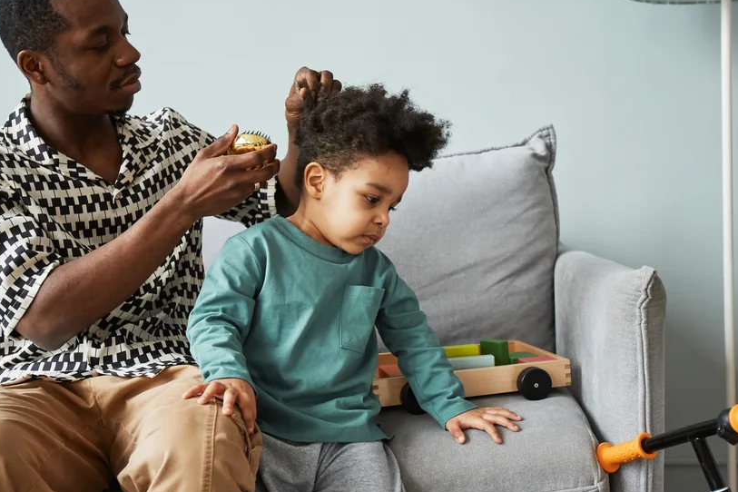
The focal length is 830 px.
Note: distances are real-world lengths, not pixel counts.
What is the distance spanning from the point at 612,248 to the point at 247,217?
0.98m

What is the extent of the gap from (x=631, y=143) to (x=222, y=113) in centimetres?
101

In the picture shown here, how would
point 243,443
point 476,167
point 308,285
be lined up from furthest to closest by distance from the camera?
point 476,167 → point 308,285 → point 243,443

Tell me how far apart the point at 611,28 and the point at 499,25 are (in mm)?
272

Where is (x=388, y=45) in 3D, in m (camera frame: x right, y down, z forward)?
(0.05, -0.50, 2.03)

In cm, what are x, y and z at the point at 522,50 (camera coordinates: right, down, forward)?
(38, -48, 202)

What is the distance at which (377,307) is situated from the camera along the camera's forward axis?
52.7 inches

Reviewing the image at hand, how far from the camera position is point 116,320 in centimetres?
131

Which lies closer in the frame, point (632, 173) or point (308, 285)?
point (308, 285)

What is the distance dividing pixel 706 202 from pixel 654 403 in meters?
0.94

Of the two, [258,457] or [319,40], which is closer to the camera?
[258,457]

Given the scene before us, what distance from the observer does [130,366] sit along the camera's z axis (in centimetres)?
128

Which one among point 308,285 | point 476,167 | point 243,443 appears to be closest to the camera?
point 243,443

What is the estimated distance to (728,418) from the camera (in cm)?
98

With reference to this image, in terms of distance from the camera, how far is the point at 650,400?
1.24 meters

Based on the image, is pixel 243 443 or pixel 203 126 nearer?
pixel 243 443

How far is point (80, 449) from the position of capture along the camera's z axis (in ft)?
3.78

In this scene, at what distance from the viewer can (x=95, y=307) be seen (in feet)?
3.75

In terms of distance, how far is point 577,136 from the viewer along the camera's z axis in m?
2.03

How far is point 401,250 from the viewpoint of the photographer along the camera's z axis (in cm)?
172

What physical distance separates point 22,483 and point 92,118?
0.61m

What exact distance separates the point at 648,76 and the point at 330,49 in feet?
2.57

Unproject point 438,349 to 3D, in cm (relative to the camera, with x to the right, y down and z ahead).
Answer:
(12, 17, 138)
